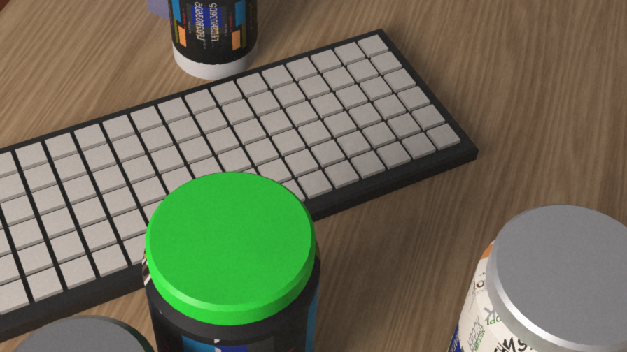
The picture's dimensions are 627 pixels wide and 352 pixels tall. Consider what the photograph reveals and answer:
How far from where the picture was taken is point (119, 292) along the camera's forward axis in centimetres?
50.0

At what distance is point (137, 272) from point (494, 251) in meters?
0.221

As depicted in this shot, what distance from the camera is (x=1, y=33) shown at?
638mm

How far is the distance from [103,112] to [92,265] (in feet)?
0.437

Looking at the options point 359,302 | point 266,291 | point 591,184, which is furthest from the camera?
point 591,184

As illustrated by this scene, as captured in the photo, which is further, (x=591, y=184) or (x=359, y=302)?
(x=591, y=184)

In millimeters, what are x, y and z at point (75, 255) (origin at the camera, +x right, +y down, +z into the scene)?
(-137, 46, 503)

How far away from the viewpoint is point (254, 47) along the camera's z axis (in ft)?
2.041

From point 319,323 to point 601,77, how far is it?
295 mm

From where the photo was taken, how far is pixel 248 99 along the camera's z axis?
58.9cm

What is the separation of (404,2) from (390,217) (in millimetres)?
210

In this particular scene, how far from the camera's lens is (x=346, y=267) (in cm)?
52.5

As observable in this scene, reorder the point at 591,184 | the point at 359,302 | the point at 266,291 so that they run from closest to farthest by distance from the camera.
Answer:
the point at 266,291 → the point at 359,302 → the point at 591,184

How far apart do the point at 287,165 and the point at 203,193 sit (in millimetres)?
174

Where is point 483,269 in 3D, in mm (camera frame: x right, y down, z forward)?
(75, 42, 386)

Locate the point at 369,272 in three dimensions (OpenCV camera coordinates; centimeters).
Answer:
(3.4, 5.8, 52.4)

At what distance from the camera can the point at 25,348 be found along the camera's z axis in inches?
13.77

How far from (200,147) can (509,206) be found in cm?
20.2

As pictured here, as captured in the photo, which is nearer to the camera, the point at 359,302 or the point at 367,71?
the point at 359,302

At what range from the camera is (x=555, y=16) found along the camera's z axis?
679 millimetres

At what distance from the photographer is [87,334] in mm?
355

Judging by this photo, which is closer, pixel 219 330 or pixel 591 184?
pixel 219 330

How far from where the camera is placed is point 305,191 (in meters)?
0.540
